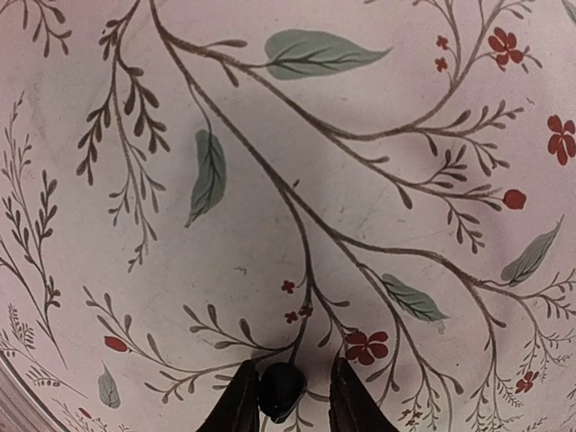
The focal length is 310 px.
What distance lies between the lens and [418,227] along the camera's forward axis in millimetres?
81

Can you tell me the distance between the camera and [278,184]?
8.0 centimetres

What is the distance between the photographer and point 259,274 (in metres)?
0.086

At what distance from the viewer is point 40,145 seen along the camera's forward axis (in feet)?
0.263

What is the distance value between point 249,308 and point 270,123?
0.175 feet

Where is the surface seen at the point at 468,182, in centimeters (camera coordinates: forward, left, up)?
(7.7, -5.1, 0.9)

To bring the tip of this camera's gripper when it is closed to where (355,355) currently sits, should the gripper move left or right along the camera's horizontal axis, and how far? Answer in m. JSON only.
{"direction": "right", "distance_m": 0.021}

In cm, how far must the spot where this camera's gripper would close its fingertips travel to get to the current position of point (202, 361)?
3.2

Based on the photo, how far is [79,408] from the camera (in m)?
0.112

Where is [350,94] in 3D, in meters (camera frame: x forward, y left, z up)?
(0.073, -0.016, 0.030)

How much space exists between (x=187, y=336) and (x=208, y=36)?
0.302ft

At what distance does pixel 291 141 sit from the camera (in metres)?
0.077

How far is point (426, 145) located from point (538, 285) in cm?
7.0

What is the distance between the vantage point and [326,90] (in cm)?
7.3

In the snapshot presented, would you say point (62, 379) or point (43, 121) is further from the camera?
point (62, 379)

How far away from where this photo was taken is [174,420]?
0.349ft

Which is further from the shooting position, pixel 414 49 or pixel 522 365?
pixel 522 365

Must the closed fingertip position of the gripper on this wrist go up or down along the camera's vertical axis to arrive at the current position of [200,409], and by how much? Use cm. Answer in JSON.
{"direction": "down", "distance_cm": 2.6}

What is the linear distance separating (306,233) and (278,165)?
0.020 meters

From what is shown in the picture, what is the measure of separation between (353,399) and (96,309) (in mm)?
91

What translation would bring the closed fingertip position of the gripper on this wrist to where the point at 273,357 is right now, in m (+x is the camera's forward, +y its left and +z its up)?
(0.000, 0.007, 0.005)

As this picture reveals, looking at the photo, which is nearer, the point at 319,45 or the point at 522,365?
the point at 319,45

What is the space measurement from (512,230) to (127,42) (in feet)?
0.428

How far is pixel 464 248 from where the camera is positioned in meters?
0.081

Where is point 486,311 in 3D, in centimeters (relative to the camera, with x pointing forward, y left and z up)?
(8.6, -6.7, -3.3)
